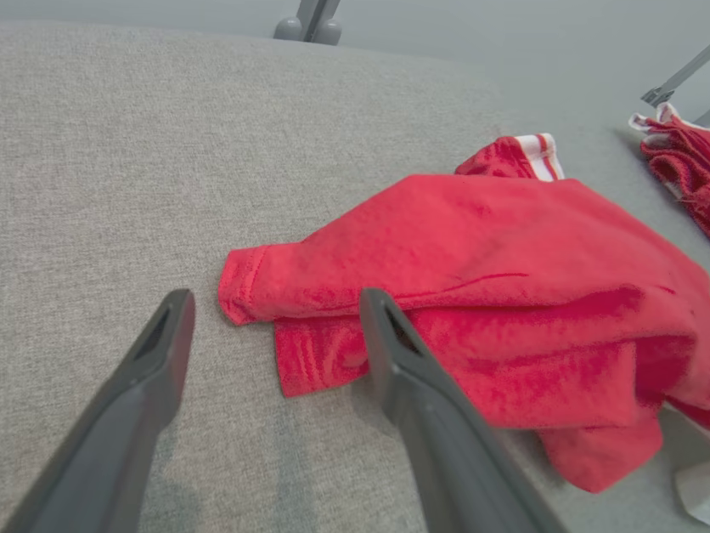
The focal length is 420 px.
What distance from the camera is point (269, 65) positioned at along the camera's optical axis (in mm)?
296

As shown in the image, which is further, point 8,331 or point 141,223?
point 141,223

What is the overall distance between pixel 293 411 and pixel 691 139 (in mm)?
451

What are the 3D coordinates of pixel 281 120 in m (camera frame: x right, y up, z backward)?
(-0.046, 0.092, -0.259)

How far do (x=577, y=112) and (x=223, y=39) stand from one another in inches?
14.29

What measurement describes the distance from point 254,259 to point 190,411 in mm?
66

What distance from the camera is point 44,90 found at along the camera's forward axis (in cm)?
20.0

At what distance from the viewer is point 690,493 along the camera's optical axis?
245 mm

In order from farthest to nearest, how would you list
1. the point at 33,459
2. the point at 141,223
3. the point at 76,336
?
the point at 141,223, the point at 76,336, the point at 33,459

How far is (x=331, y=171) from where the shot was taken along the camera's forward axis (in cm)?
25.0

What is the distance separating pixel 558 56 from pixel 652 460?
2.920 feet

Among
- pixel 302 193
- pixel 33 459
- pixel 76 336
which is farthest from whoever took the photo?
pixel 302 193

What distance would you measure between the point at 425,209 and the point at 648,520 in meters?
0.203

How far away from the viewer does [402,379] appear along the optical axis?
0.079 meters

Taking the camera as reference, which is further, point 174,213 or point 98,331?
point 174,213

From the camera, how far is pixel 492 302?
14.8 centimetres

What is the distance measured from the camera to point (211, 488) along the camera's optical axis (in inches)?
5.52

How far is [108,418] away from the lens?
6.2cm

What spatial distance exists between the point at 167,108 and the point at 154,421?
21.0 centimetres

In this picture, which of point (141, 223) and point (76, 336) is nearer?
point (76, 336)

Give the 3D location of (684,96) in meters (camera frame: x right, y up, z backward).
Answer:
(0.812, 0.423, -1.143)

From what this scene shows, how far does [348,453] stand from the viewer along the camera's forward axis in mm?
169

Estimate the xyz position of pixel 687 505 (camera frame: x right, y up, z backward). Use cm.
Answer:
(18.0, -13.0, -24.5)
